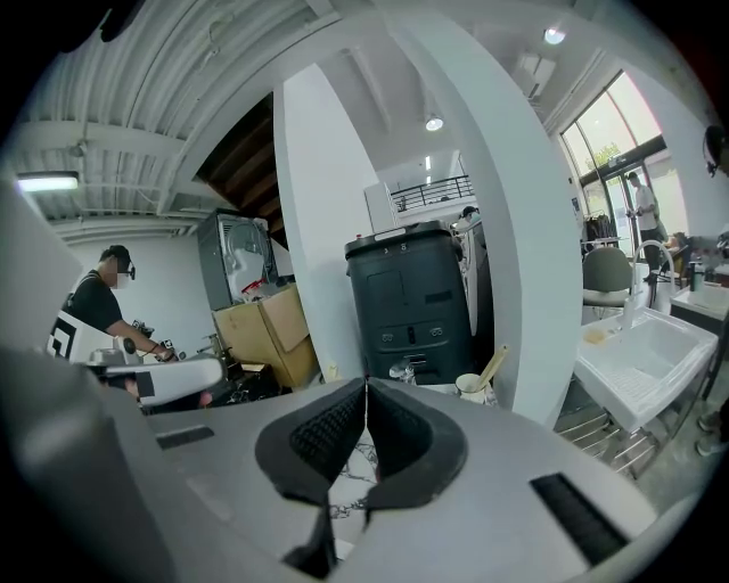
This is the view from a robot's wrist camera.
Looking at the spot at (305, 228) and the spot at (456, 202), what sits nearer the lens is the spot at (305, 228).
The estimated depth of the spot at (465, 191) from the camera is 4698 mm.
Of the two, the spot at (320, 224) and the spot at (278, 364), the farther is the spot at (320, 224).
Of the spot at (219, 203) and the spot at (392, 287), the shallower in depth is the spot at (392, 287).
